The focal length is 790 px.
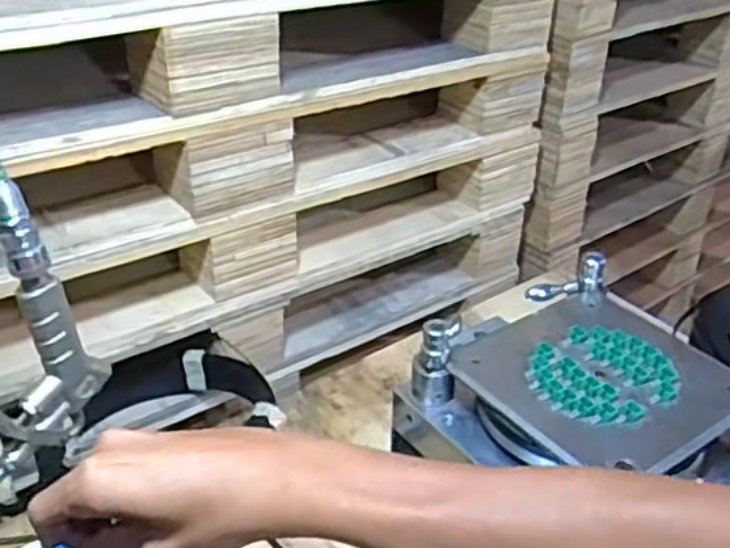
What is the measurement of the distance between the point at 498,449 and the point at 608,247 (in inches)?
44.33

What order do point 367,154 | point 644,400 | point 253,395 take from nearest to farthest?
point 644,400
point 253,395
point 367,154

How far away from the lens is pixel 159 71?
83.0 cm

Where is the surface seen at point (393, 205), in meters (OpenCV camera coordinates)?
(0.046, -0.109, 1.251)

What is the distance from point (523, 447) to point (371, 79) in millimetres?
596

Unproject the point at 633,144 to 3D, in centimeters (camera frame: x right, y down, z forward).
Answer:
(49.8, -23.9, 146.4)

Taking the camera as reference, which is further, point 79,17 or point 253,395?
point 253,395

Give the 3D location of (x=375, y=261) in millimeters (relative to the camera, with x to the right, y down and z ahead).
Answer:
(15, -17, 1111)

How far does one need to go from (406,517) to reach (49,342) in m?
0.257

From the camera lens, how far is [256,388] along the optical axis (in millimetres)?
935

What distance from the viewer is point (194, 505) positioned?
369 mm

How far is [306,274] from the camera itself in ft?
3.483

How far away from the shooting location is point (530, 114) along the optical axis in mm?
1185

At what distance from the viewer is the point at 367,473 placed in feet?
1.221

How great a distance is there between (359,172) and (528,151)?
30.9 cm

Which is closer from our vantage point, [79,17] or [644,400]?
[644,400]

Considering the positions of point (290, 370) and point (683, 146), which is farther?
point (683, 146)

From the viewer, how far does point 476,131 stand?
45.38 inches

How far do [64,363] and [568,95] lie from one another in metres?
0.936

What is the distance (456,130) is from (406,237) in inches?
6.75

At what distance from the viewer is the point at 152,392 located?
990mm

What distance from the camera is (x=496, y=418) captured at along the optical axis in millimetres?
564

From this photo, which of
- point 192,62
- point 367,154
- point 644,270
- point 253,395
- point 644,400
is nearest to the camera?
point 644,400
